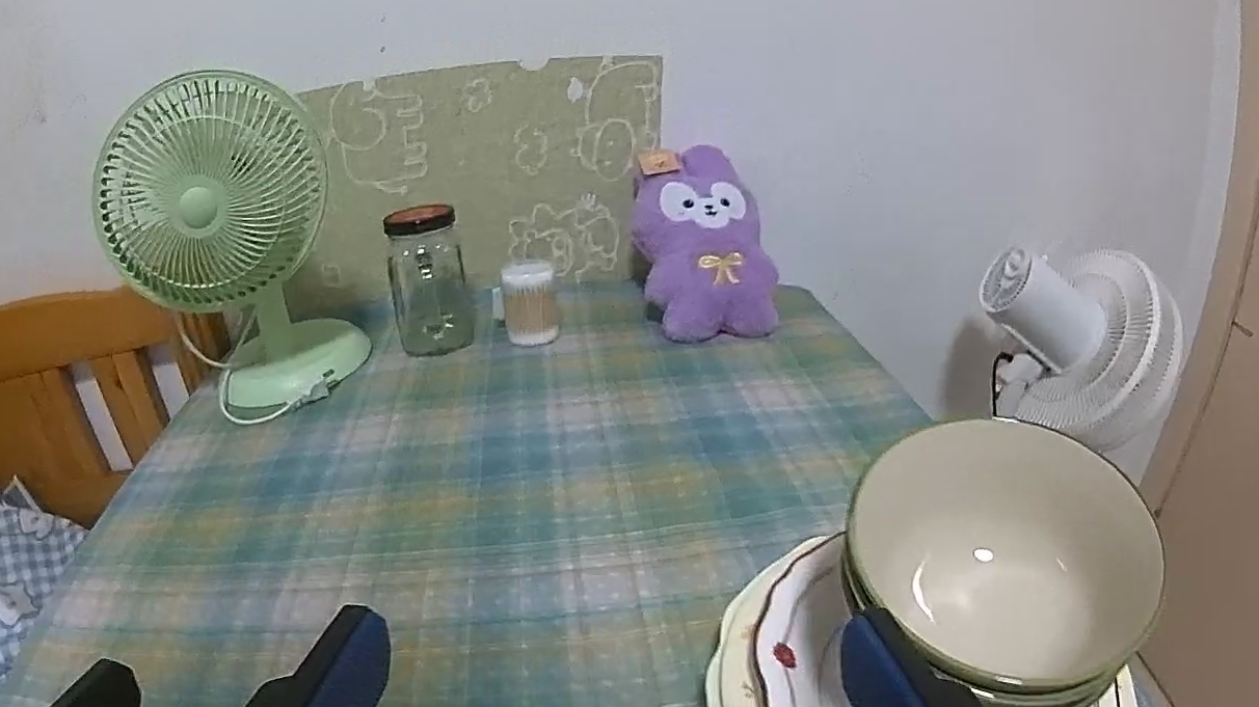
Q: Which half of the picture would contain the white fan near <1099, 327>, left or right, after a flip that keeps the top and bottom edges where they are?
A: left
Q: Suppose the planner flips the frame vertically. Which side, right or left, holds the green desk fan near <211, 182>?
A: left
Q: After a top-bottom mirror of this image, would the green desk fan near <211, 182> sit in the right or left half?
A: left
Q: Sweeping across the picture rightward, which of the white fan near <1099, 327> or the purple plush gets touched first?
A: the purple plush
Q: If the photo is rotated 90 degrees clockwise, which ends up farther right: the green desk fan near <211, 182> or the white fan near <1099, 327>?
A: the green desk fan
Q: Suppose someone stood far beyond both objects, looking straight back toward the camera. Which would be farther from them, the purple plush or the green desk fan near <211, 182>?
A: the green desk fan
